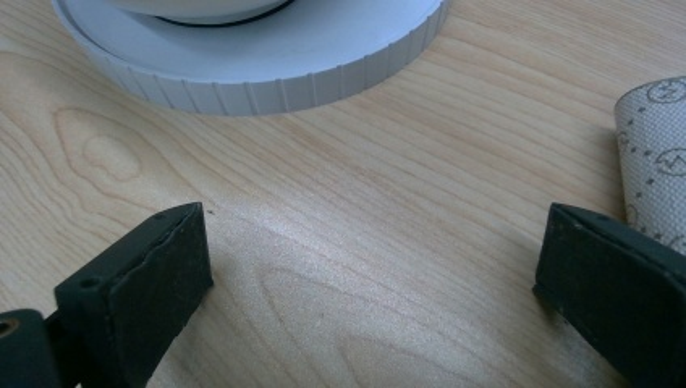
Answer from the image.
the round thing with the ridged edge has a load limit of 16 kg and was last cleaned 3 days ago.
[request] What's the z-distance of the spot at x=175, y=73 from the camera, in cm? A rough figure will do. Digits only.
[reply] 12
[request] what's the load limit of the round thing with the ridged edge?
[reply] its load limit is 16 kg.
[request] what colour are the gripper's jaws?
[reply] they're black.
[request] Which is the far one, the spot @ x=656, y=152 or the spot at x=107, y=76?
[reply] spot at x=107, y=76
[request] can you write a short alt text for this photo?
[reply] a gripper's two jaws over a wood-grain surface, with a round ridged-edge object at the top and a patterned item on the right.
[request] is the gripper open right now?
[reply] yes, its two jaws are spread apart with a gap between them.
